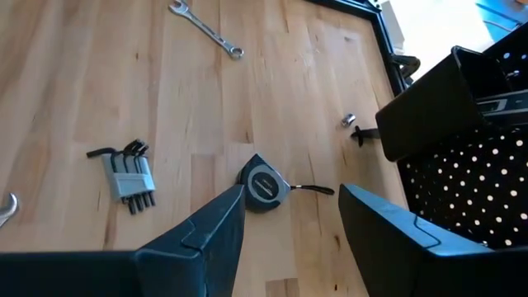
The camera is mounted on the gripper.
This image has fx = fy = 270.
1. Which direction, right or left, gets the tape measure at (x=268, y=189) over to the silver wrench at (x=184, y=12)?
left
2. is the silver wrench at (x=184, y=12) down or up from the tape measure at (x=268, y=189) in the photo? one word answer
up
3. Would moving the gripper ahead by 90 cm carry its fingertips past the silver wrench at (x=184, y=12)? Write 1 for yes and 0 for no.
1
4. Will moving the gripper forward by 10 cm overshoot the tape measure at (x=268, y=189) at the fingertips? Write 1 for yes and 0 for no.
0
